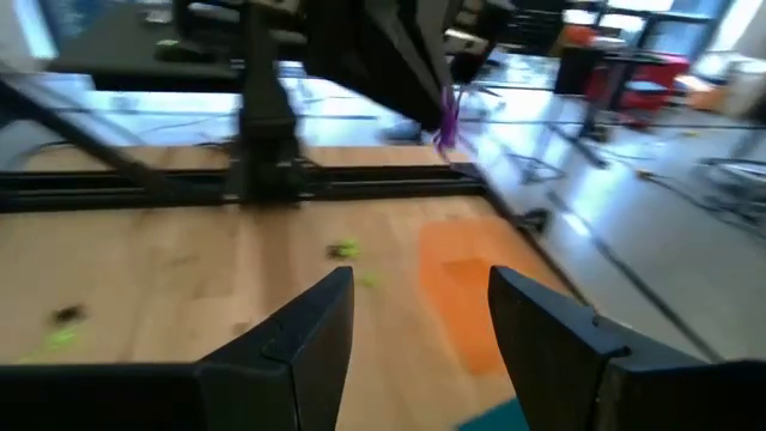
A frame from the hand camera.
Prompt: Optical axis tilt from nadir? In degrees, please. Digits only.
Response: 54

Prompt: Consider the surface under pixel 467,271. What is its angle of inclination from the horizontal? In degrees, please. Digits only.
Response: 1

